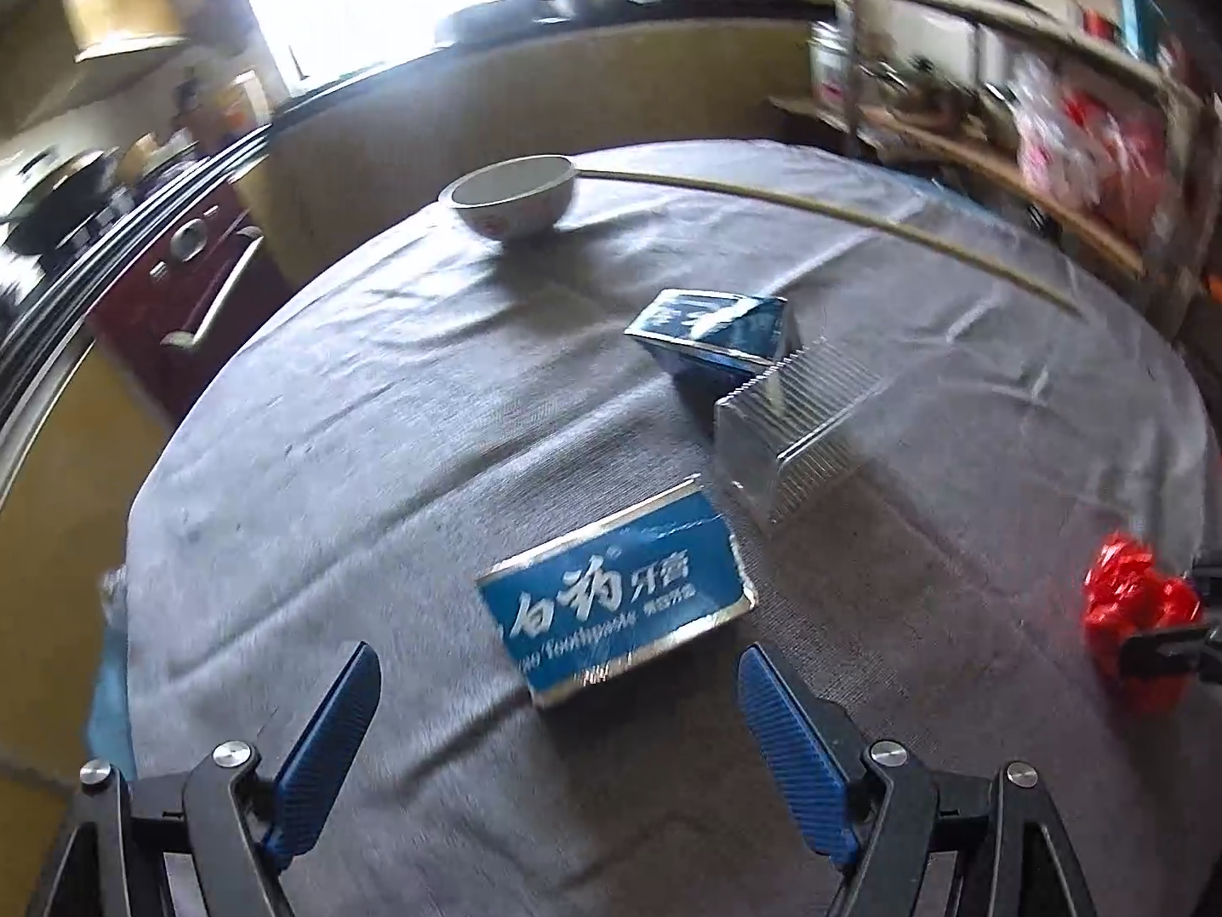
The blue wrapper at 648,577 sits 17.0 cm from the camera.
